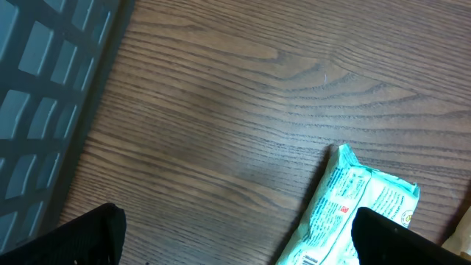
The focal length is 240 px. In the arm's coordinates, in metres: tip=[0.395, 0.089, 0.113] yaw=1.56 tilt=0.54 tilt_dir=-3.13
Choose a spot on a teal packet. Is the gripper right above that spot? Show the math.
Teal packet: at (355, 187)
Where the gripper would land: (237, 181)
Error right in the picture ≈ 0.091 m
Error up in the picture ≈ 0.000 m
Picture right, in the arm's axes = (cos(yaw), sin(yaw)) = (cos(1.56), sin(1.56)) = (0.011, 1.000)
Picture up, in the arm's axes = (-sin(yaw), cos(yaw)) = (-1.000, 0.011)
Move = error right × picture right + error up × picture up = 0.091 × (0.011, 1.000) + 0.000 × (-1.000, 0.011) = (0.001, 0.091) m
New position = tip + move = (0.395, 0.089) + (0.001, 0.091) = (0.396, 0.180) m
Distance to move = √(0.001² + 0.091²) = 0.091 m
Lined up (within 0.02 m)? 0.091 ≥ 0.02, so no
